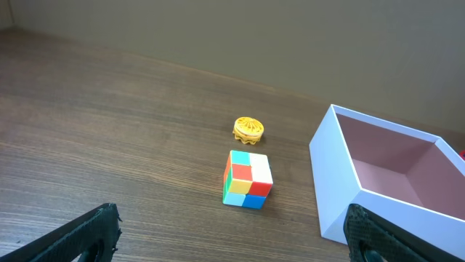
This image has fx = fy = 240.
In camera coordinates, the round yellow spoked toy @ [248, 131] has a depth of 0.395 metres.
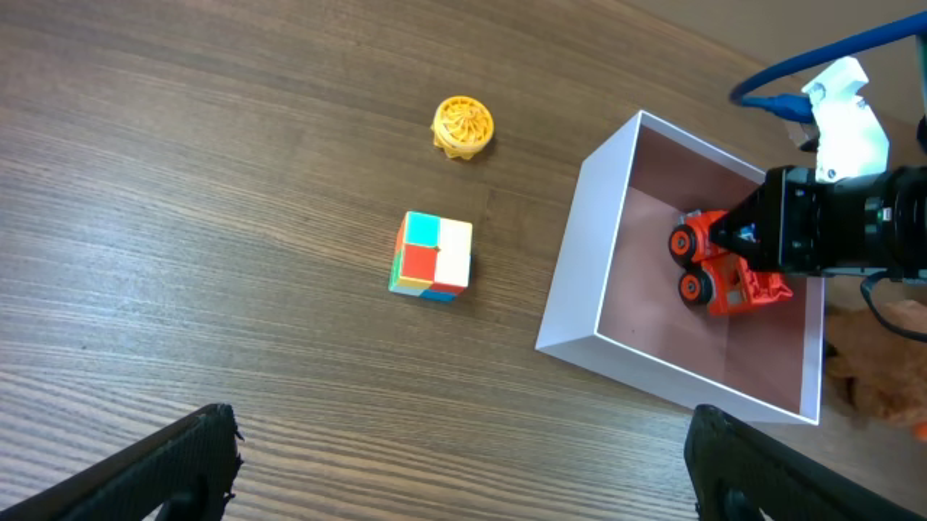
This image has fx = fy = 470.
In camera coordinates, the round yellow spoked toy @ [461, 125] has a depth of 0.399 metres.
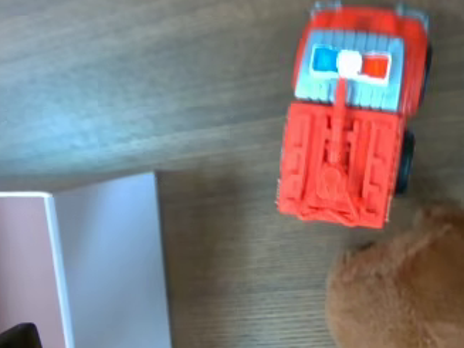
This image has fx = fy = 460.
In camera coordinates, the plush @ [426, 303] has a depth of 0.173 metres.
